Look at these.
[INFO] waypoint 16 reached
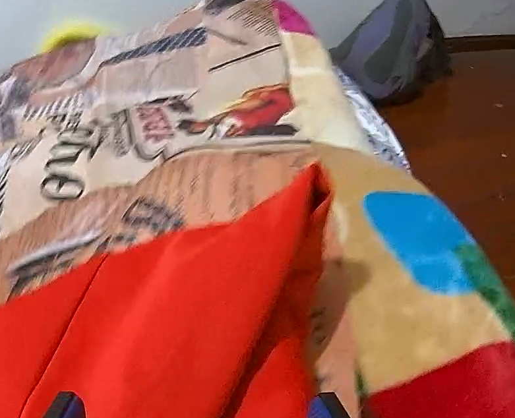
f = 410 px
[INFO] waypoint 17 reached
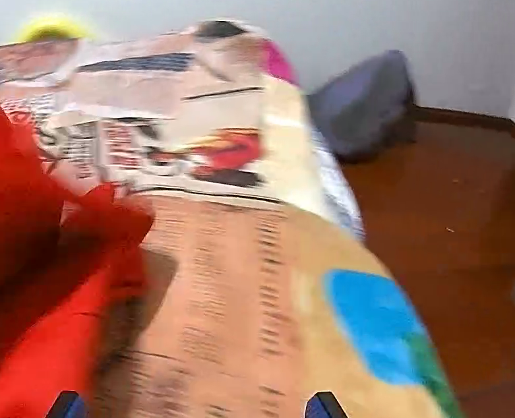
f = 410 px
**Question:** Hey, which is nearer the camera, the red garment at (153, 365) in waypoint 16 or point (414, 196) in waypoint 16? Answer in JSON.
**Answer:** {"result": "red garment at (153, 365) in waypoint 16"}

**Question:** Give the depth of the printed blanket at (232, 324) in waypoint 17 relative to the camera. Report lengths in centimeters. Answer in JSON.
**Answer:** {"result_cm": 25}

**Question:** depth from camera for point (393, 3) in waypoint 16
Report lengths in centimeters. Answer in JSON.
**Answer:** {"result_cm": 123}

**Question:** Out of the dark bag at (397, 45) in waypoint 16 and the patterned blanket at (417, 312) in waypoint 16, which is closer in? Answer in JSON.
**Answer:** {"result": "patterned blanket"}

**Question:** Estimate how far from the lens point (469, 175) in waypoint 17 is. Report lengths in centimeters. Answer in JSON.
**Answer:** {"result_cm": 148}

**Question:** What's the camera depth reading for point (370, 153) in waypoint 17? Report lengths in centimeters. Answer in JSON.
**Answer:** {"result_cm": 143}

